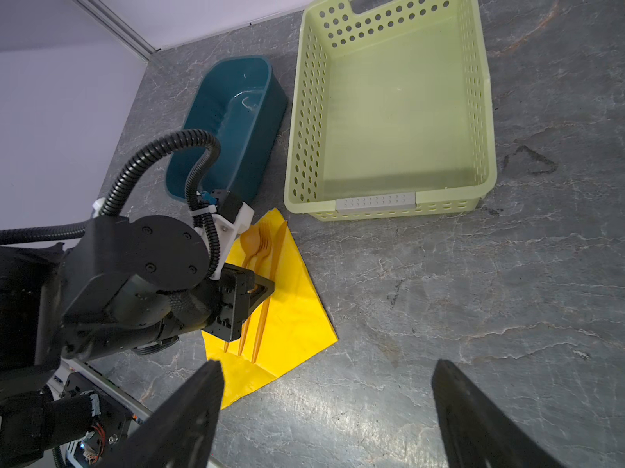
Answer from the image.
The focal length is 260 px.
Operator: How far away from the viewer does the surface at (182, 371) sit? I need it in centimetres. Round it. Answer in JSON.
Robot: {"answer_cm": 42}
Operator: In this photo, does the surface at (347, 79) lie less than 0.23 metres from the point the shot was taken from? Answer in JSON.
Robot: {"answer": false}
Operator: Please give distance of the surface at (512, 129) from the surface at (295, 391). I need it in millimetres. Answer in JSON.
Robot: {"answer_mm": 388}
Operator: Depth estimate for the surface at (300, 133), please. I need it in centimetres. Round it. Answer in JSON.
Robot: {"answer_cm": 33}
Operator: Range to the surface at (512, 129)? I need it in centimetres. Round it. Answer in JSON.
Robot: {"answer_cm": 28}
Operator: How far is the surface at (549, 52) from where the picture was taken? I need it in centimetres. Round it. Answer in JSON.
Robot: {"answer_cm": 28}
